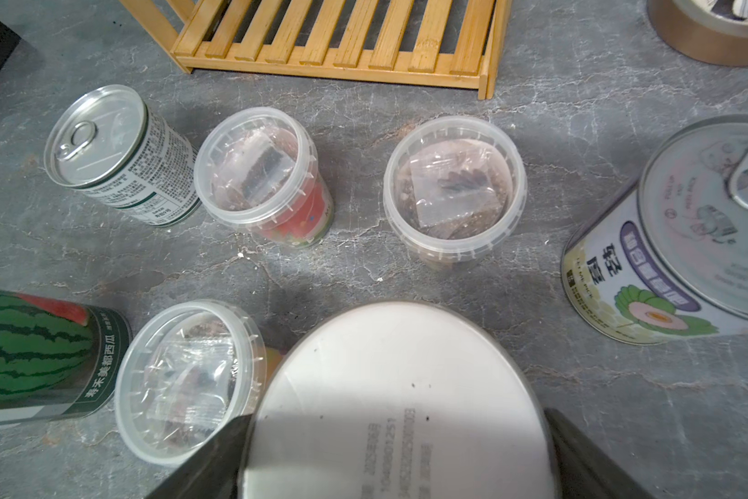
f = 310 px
From the wrist camera view, how far is the tin can @ (114, 154) from the fingertips? Answer in cm.
Answer:
That's about 24.4 cm.
Quick check: fingertips to the watermelon can @ (44, 349), along the approach axis, how far? Answer in cm.
Answer:
7.2 cm from the fingertips.
In the approach direction, what's the distance between the fingertips and the white-lidded jar @ (260, 185)? Answer in cm.
Answer:
11.0 cm in the pointing direction.
In the gripper frame, how far must I translate up or down so I'm aligned with the white-lidded jar @ (260, 185)? Answer in cm.
Answer:
Jog 4.8 cm up.
How far must the arm move sideways so the gripper is aligned with the white-lidded jar @ (260, 185)? Answer in cm.
Answer:
Should be 7.7 cm to the left.
Relative to my gripper, is the watermelon can @ (44, 349) on the left or the right?
Answer:
That's left.
